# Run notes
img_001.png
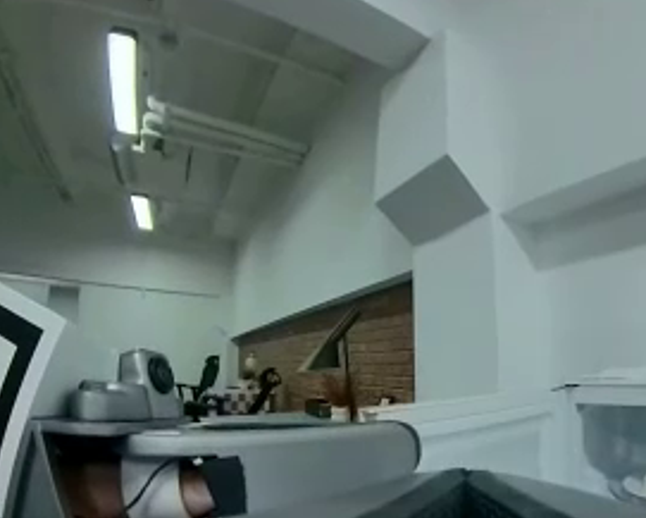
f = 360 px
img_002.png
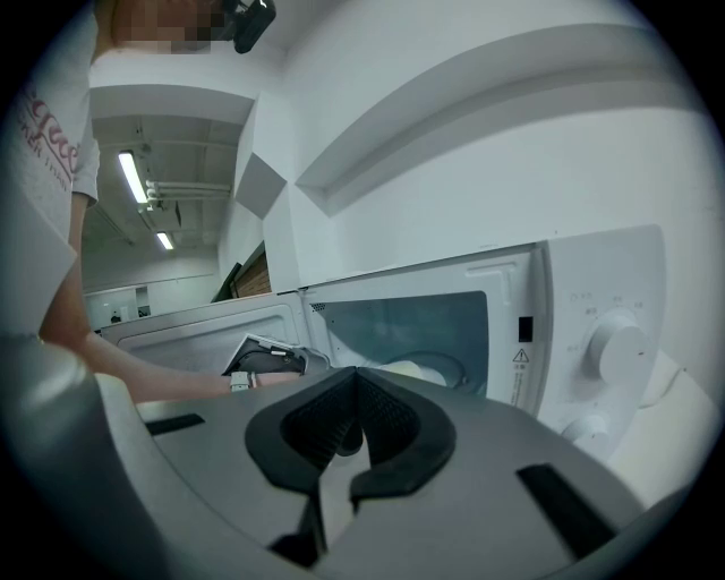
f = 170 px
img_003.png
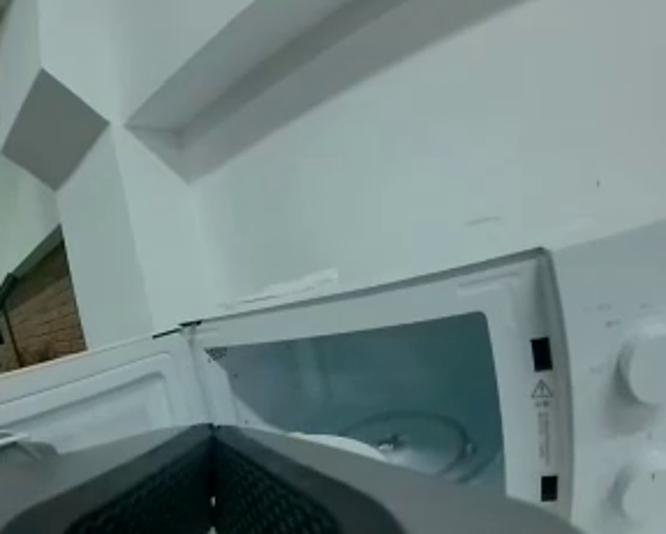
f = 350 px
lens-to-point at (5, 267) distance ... 138.5 cm
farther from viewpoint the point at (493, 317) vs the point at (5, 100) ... The point at (5, 100)
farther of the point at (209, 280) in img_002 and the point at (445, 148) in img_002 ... The point at (209, 280) in img_002
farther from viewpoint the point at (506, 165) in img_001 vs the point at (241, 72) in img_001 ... The point at (241, 72) in img_001
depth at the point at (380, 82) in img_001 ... 212.6 cm
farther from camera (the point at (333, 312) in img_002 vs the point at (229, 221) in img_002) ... The point at (229, 221) in img_002
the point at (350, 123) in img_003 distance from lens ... 62.1 cm
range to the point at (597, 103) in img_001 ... 67.7 cm
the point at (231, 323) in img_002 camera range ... 22.9 cm
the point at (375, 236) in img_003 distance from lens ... 63.3 cm
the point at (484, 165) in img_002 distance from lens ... 33.9 cm
